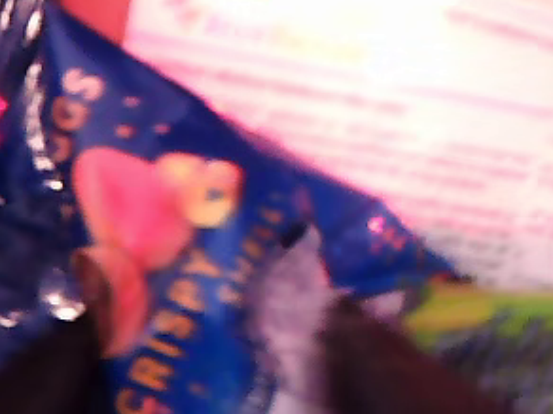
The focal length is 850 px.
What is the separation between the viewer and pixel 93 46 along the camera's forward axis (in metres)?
0.110

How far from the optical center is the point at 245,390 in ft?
0.353

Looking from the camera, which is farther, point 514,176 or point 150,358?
point 514,176

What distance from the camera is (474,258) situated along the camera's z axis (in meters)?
0.150

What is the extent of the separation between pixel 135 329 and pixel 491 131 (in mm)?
71

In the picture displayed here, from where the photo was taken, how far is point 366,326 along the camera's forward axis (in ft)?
0.401

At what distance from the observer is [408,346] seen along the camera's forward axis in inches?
4.47

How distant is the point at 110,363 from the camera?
0.349 feet

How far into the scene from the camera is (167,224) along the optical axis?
0.348 ft

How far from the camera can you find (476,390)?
103 mm

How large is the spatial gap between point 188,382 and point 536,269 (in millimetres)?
73

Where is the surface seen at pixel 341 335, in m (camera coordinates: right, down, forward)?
(0.009, 0.018, 0.124)

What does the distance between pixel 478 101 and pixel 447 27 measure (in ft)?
0.044

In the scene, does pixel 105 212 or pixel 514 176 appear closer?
pixel 105 212

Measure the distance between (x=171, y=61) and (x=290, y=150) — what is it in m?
0.024

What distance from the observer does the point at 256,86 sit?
133mm

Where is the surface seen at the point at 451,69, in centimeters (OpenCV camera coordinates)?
(2.8, -2.2, 14.0)

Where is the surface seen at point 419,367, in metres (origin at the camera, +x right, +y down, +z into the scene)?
(0.017, 0.019, 0.108)

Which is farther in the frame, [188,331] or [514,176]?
[514,176]
